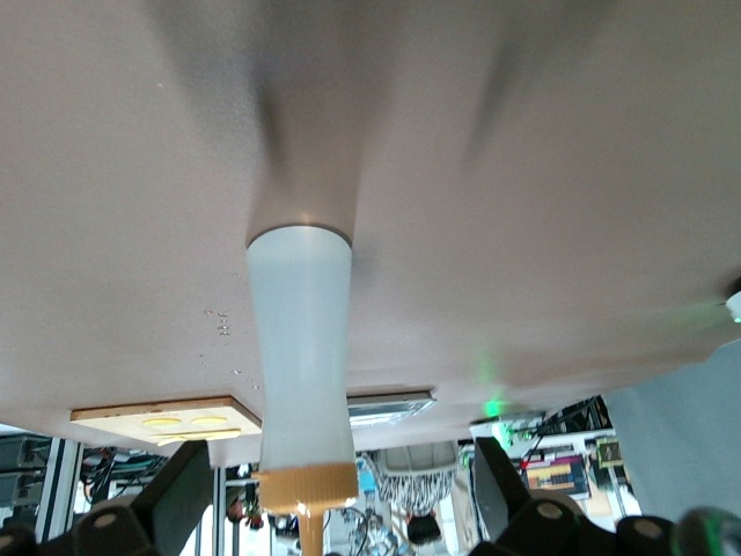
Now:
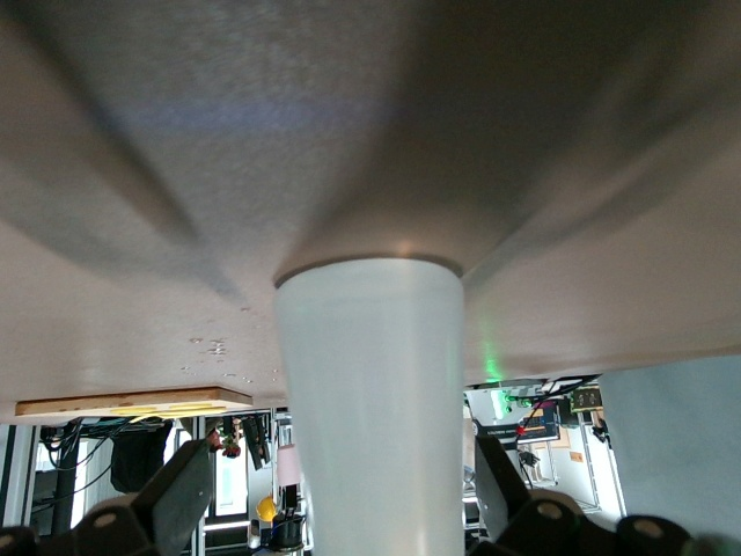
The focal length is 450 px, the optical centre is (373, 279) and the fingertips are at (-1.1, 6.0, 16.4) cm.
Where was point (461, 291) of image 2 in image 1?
[347, 253]
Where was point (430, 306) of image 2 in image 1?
[322, 264]
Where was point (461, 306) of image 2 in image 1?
[345, 265]
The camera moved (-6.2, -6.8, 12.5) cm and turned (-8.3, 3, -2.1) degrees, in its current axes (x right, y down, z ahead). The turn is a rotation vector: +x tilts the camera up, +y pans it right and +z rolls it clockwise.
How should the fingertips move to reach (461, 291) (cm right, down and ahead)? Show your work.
Same point in image 1: (347, 253)
Lens distortion: small
With the camera's turn undone = (347, 253) rotated by (8.3, -3, 2.1) degrees = (325, 185)
Disparity in x = 325 - 461 = -136 px
Pixels from centre = 325 - 373 = -48 px
Depth = (focal length × move right - pixels from centre × move ahead) / disparity = (450 × (-6.2) - (-48) × 12.5) / (-136) = (-2790 - (-600)) / (-136) = -2190 / (-136) = 16.1 cm
Right of the camera = (x - centre x) × depth / focal length = (461 - 373) × 16.1 / 450 = 3.1 cm
Down from the camera = (y - centre y) × depth / focal length = (291 - 279) × 16.1 / 450 = 0.4 cm
From the fingertips = (right, down, depth) - fingertips = (3.1, 0.4, 16.1) - (-1.1, 6.0, 16.4) = (4.2, -5.6, -0.3) cm
Would the fingertips close on that exact spot? no
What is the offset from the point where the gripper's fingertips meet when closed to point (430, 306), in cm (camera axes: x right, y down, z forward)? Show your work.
Same point in image 1: (322, 264)
Lens distortion: small
With the camera's turn undone = (322, 264) rotated by (8.3, -3, 2.1) degrees = (299, 195)
Disparity in x = 299 - 430 = -131 px
Pixels from centre = 299 - 373 = -74 px
Depth = (focal length × move right - pixels from centre × move ahead) / disparity = (450 × (-6.2) - (-74) × 12.5) / (-131) = (-2790 - (-925)) / (-131) = -1865 / (-131) = 14.2 cm
Right of the camera = (x - centre x) × depth / focal length = (430 - 373) × 14.2 / 450 = 1.8 cm
Down from the camera = (y - centre y) × depth / focal length = (306 - 279) × 14.2 / 450 = 0.9 cm
From the fingertips = (right, down, depth) - fingertips = (1.8, 0.9, 14.2) - (-1.1, 6.0, 16.4) = (2.9, -5.1, -2.2) cm
Would the fingertips close on that exact spot? no
